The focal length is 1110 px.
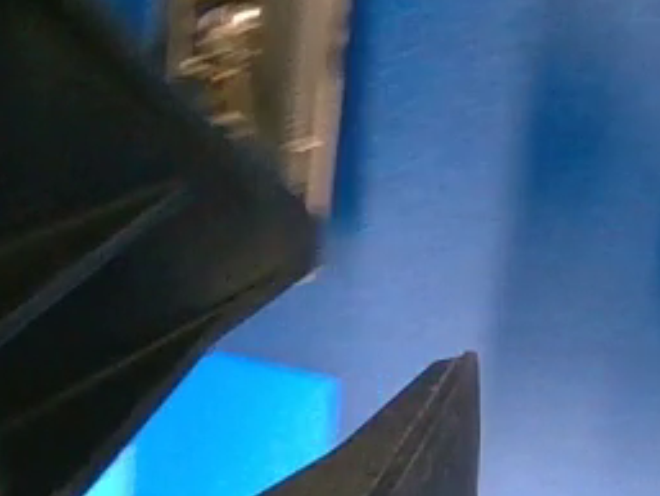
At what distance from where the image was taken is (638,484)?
0.634 feet

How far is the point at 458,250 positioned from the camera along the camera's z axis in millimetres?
200

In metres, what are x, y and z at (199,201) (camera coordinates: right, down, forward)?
(-0.017, -0.006, 0.165)

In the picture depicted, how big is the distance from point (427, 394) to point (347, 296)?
0.079 metres

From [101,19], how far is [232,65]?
0.072 m

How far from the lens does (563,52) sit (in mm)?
186

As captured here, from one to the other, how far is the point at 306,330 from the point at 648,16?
8.5 cm

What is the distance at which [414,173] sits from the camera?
20.0cm

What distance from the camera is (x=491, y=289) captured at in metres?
0.198

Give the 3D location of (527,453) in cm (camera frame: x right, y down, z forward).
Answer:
(3.6, 3.8, 20.1)

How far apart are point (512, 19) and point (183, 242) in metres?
0.068

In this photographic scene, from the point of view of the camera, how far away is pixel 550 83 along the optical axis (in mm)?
188

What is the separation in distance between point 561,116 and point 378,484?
0.339 feet

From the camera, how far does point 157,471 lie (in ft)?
0.762

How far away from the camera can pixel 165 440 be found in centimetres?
23.0

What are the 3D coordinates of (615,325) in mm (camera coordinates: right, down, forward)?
(50, 14, 190)

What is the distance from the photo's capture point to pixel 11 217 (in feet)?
0.460
